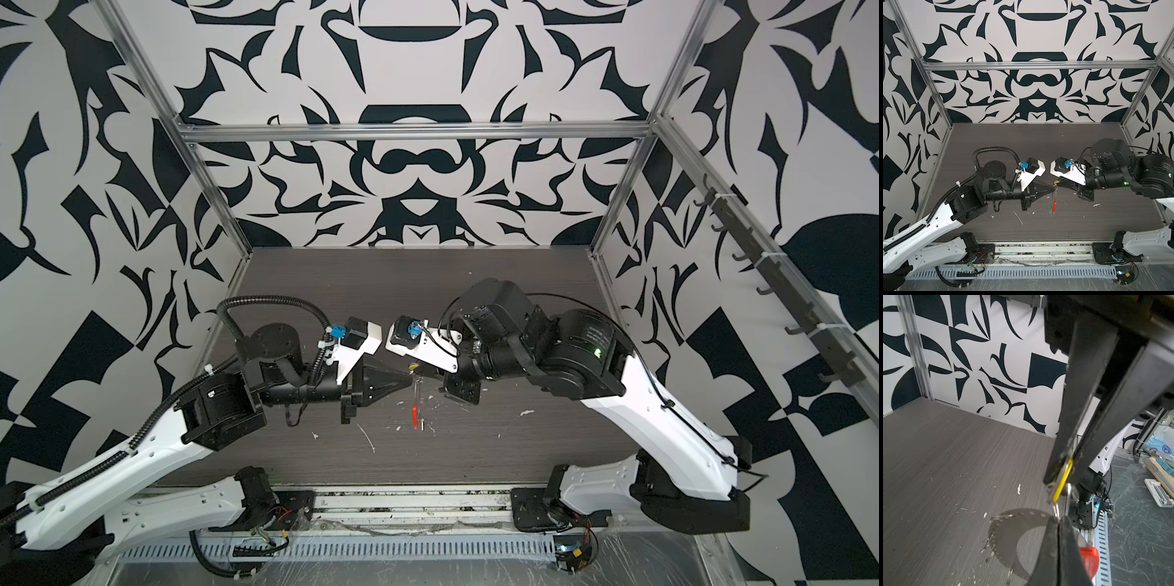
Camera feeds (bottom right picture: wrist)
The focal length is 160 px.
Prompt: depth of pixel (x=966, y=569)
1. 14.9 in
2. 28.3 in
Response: 1

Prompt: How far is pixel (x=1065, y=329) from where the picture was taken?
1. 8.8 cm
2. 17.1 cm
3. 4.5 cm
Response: 1

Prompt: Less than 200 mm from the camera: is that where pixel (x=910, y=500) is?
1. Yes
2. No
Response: 2

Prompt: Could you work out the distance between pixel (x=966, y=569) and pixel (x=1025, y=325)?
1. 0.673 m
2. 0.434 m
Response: 1

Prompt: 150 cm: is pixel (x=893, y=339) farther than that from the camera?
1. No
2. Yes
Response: 1

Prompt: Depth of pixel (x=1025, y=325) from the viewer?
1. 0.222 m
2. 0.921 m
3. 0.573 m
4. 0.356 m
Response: 3

